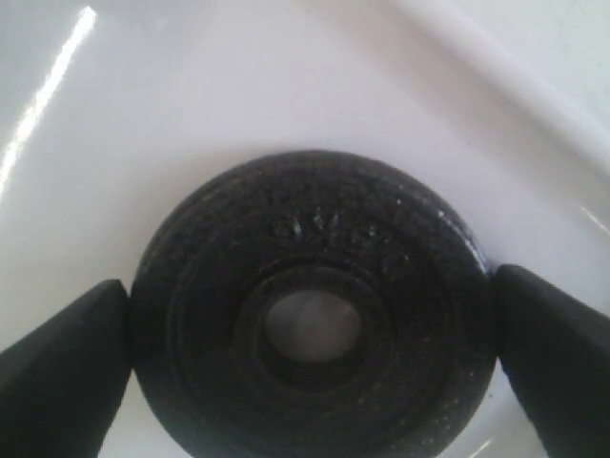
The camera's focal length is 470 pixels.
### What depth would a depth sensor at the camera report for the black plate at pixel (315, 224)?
Roughly 9.9 cm.

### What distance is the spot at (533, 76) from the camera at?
Roughly 10.9 cm.

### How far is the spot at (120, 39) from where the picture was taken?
Roughly 11.5 cm.

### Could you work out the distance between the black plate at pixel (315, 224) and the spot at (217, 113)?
Roughly 4.0 cm.

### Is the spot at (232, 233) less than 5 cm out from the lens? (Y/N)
N.

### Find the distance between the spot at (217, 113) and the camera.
Roughly 11.7 cm.

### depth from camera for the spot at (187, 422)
Roughly 10.4 cm.

